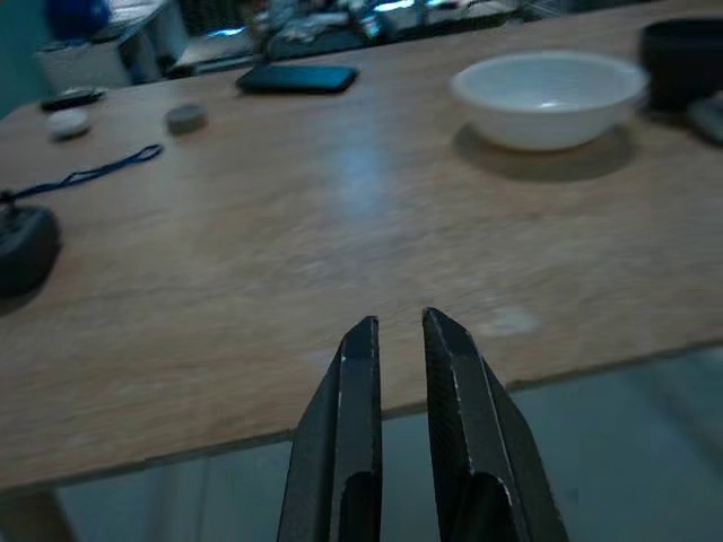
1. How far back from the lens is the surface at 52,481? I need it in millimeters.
188
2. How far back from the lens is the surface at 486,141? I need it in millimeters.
405
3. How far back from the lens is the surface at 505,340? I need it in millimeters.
225
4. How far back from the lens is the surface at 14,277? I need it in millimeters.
285
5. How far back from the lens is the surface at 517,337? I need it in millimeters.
225
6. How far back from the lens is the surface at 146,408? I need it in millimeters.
210
